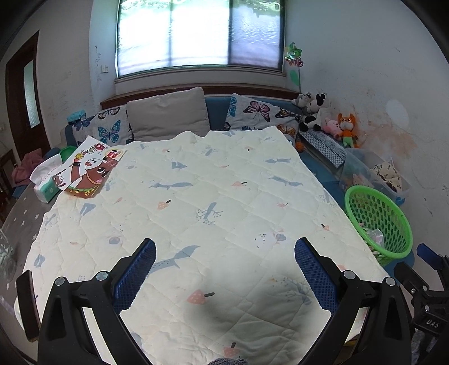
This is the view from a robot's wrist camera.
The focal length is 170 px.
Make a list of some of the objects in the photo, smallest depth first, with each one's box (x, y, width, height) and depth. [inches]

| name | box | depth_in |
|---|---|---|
| white quilted mat | [24, 127, 362, 238] | 13.2 |
| panda picture book | [52, 136, 73, 62] | 16.1 |
| clear plastic storage bin | [340, 148, 70, 58] | 27.6 |
| orange fox plush toy | [337, 113, 21, 35] | 37.4 |
| gray cushion | [299, 130, 47, 38] | 39.4 |
| butterfly print pillow | [72, 105, 62, 41] | 41.3 |
| pink plush toy | [321, 117, 21, 23] | 41.9 |
| black and white plush | [303, 93, 27, 22] | 42.8 |
| gray cushion | [127, 87, 83, 55] | 42.9 |
| butterfly print pillow | [224, 93, 76, 52] | 46.6 |
| black and white plush | [299, 114, 22, 18] | 49.0 |

